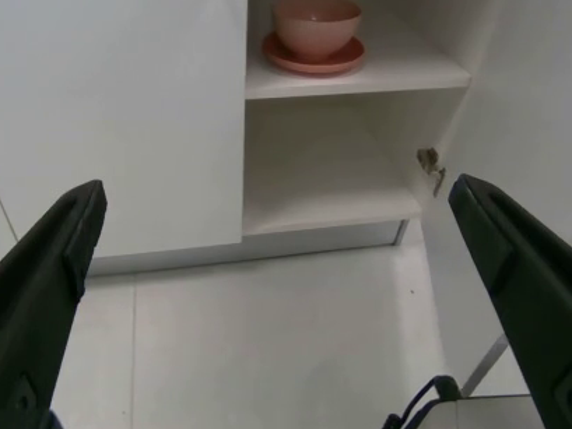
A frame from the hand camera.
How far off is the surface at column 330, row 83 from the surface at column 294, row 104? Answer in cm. The real-world distance between the surface at column 294, row 104 and the surface at column 330, row 83 is approximately 43.2 cm.
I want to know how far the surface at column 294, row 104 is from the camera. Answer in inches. Measured from the camera, the surface at column 294, row 104 is 45.2 in away.
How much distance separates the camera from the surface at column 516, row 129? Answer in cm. The camera is separated from the surface at column 516, row 129 by 69.6 cm.
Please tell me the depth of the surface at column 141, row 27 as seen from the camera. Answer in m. The surface at column 141, row 27 has a depth from the camera of 0.576 m.
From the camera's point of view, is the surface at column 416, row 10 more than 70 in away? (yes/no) no
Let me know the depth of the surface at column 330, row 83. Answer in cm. The surface at column 330, row 83 has a depth from the camera of 72.4 cm.
